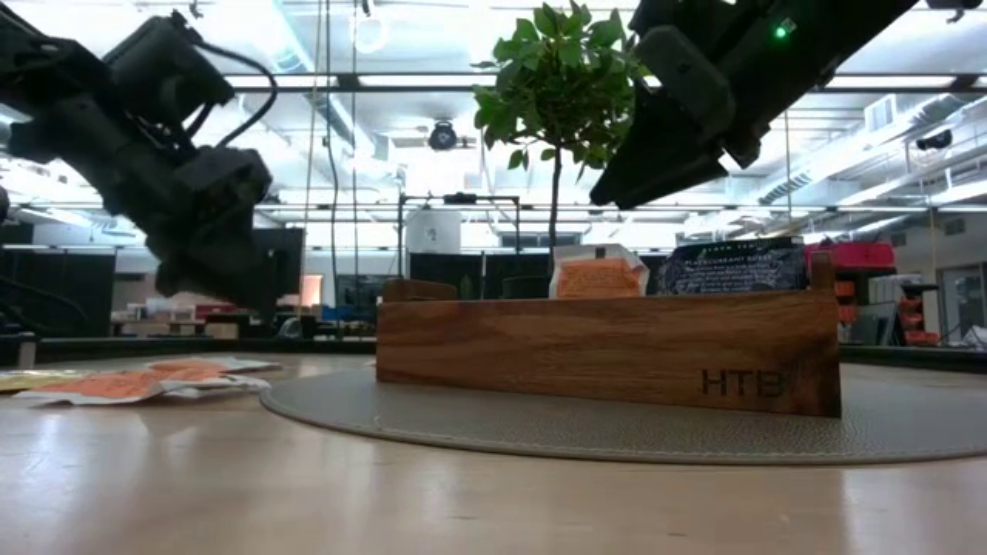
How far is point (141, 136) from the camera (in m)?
0.387
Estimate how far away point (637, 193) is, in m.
0.366
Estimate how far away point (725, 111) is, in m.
0.230
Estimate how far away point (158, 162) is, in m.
0.383
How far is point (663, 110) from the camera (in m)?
0.273
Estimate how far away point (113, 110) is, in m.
0.383
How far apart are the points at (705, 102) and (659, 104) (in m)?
0.045
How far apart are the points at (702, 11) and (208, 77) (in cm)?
35.9
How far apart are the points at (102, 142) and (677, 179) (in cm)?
41.8
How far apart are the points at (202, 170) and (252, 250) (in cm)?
7.9
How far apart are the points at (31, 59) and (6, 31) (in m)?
0.027
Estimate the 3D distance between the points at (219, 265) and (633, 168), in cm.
30.5
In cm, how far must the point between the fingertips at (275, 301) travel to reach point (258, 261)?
4.1
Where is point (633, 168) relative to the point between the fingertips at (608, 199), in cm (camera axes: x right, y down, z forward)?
0.4, -1.2, -4.7
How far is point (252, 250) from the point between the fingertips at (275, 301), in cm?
4.9
